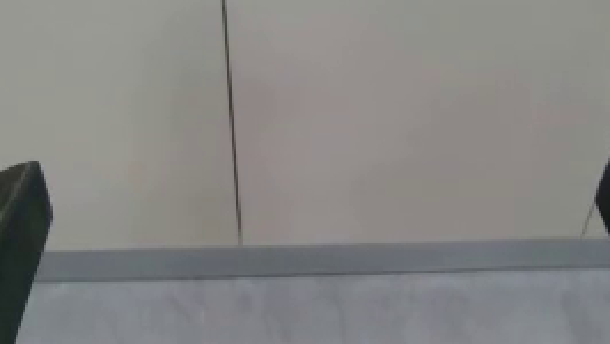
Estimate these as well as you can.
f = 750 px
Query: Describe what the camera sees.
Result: Large, pale, flat panels with thin dark seams fill the upper part of the view. Below them is a grey horizontal strip, with a lighter, mottled grey surface under it. Dark gripper fingers show at the left and right edges.
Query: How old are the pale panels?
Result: I can't tell the age of the panels from this photo.
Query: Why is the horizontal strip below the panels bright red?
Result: The horizontal strip isn't red; it's grey.
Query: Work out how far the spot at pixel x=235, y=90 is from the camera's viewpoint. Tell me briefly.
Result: I'd say 77.3 cm.
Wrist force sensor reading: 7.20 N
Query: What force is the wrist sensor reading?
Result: The wrist force sensor reads 7.20 N.
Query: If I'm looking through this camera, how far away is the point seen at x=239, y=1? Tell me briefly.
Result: Its depth is about 70.2 cm.
